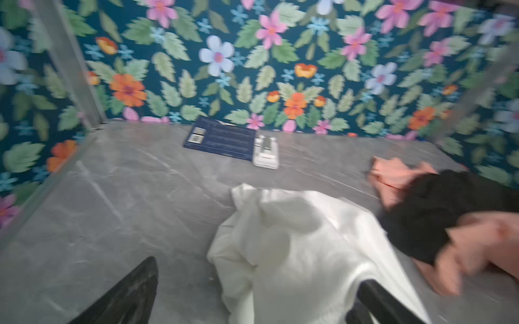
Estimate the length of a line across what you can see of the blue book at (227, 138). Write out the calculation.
True span ≈ 18.1 cm
Endpoints: (190, 131), (253, 144)
Span in pixels = √((253 − 190)² + (144 − 131)²) = 64 px
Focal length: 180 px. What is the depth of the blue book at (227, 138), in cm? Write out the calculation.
Depth = focal length × true span ÷ span in pixels = 180 × 18.1 ÷ 64 = 50.9 cm
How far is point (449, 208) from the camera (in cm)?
37.1
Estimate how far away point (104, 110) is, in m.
0.54
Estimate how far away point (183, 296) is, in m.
0.26
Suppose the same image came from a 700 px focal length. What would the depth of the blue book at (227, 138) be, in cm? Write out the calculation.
Depth = focal length × true span ÷ span in pixels = 700 × 18.1 ÷ 64 = 198.0 cm
